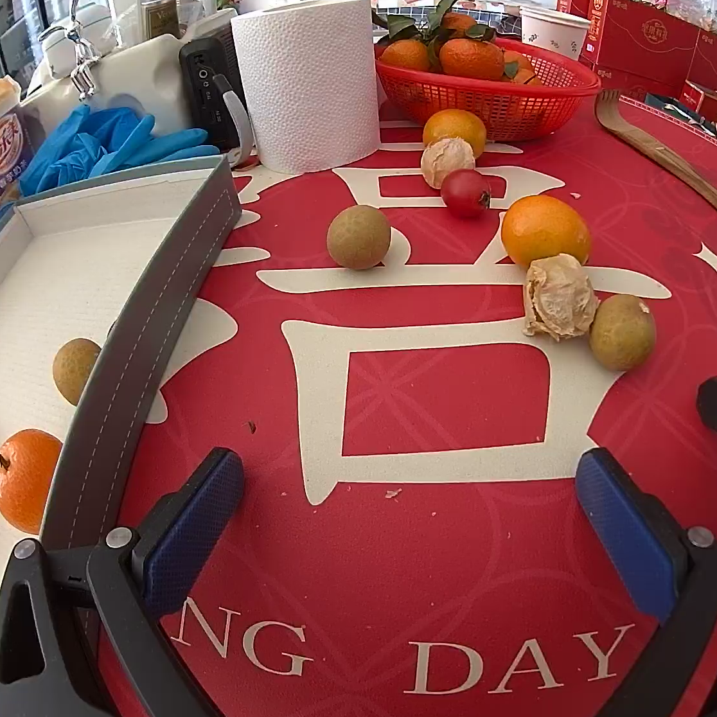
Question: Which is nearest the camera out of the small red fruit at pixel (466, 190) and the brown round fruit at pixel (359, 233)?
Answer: That's the brown round fruit.

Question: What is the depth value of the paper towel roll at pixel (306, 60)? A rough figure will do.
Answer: The depth is 16 centimeters.

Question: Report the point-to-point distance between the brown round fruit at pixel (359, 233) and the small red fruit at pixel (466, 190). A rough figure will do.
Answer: The distance is about 6 centimeters.

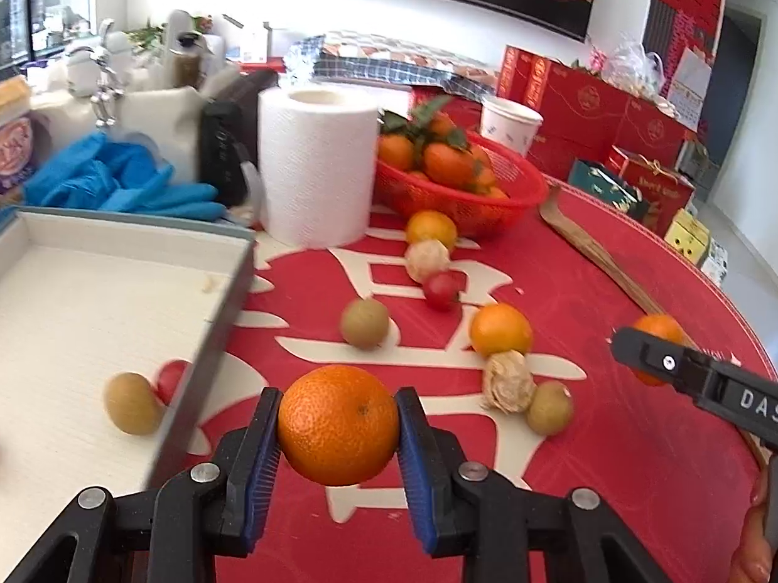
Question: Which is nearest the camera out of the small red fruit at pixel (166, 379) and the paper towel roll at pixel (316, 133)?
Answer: That's the small red fruit.

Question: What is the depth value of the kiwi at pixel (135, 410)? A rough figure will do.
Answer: The depth is 14 centimeters.

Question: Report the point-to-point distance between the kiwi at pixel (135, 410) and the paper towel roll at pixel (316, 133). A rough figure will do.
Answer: The distance is about 18 centimeters.

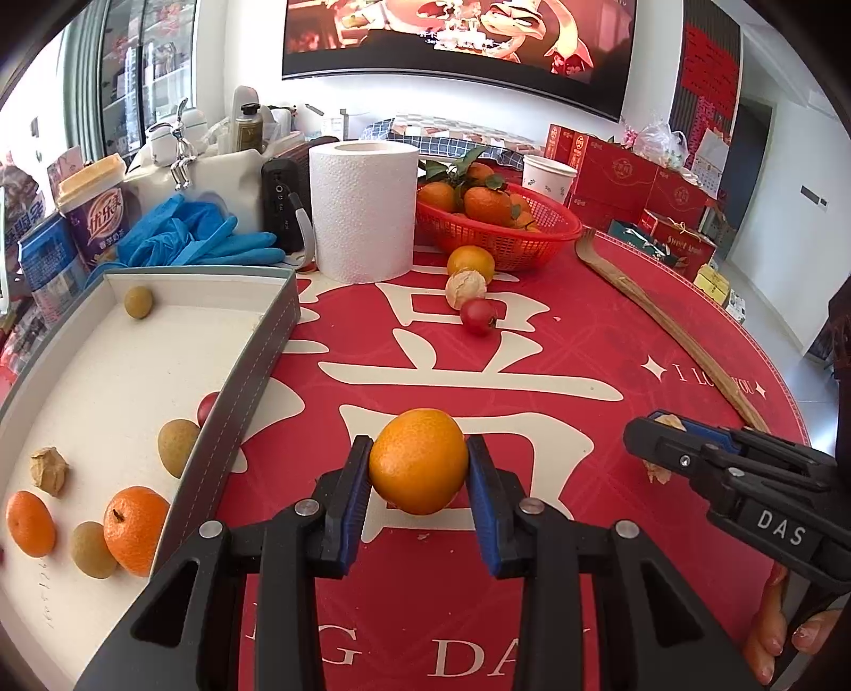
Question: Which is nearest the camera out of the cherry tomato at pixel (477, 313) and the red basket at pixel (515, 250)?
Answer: That's the cherry tomato.

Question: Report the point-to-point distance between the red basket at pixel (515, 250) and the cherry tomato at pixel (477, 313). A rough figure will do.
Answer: The distance is about 8 centimeters.

